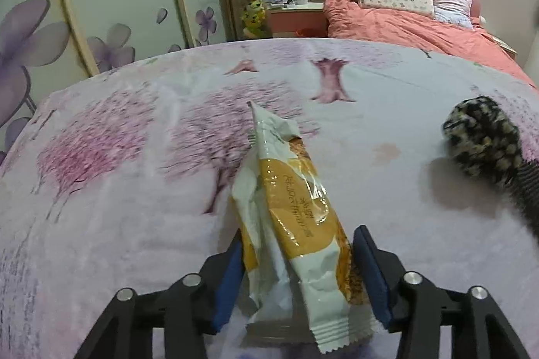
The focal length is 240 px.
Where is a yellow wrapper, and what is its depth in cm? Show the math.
Pixel: (291, 212)
Edge pixels: (244, 243), (335, 213)
Span in the image = sqrt((335 - 244)^2 + (243 - 213)^2) = 96 px
Actual span ≈ 4.5 cm
Depth = focal length * actual span / span in the image = 240 * 4.5 / 96 = 11.2 cm
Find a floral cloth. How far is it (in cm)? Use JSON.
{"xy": [112, 187], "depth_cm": 15.1}
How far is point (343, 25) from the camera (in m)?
1.101
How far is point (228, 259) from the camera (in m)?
0.089
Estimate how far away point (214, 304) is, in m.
0.067
